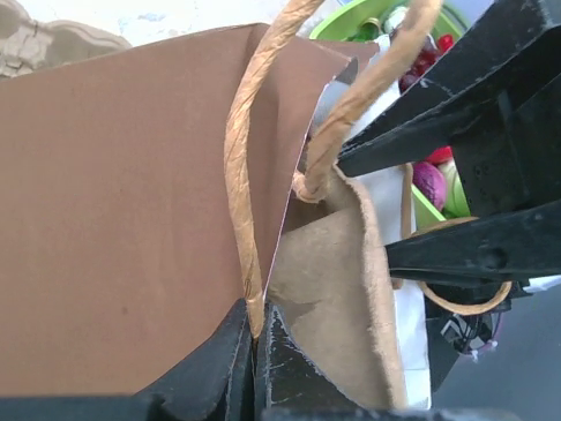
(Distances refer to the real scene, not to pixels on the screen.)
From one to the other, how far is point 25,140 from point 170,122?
8.1 centimetres

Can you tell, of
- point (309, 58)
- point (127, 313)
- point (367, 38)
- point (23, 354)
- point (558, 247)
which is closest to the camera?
point (558, 247)

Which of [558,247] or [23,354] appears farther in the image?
[23,354]

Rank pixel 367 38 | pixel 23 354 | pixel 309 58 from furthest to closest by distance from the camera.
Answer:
pixel 367 38, pixel 23 354, pixel 309 58

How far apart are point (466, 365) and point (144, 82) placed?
1.853 ft

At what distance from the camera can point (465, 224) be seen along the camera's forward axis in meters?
0.161

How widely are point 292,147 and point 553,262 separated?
88 mm

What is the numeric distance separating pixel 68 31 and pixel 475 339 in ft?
2.026

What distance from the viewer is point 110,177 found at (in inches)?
7.56

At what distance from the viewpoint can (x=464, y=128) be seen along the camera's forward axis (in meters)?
0.196

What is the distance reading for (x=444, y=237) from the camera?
16.4 centimetres

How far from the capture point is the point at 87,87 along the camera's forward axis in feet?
0.664

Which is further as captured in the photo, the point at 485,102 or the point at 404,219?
the point at 404,219

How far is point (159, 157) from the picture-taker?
0.182m

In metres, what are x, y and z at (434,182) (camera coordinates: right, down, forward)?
(0.200, -0.036, 0.584)

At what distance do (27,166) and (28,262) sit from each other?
1.75 inches

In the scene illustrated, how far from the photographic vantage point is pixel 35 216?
0.679ft

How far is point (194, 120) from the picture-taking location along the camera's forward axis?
17.6cm

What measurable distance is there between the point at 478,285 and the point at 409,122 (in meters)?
0.071

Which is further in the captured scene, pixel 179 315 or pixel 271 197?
pixel 179 315

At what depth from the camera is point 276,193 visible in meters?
0.146

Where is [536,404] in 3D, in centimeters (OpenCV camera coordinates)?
(35.6, 27.0, 60.4)

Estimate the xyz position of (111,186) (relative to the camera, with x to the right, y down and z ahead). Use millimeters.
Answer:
(-72, -10, 191)
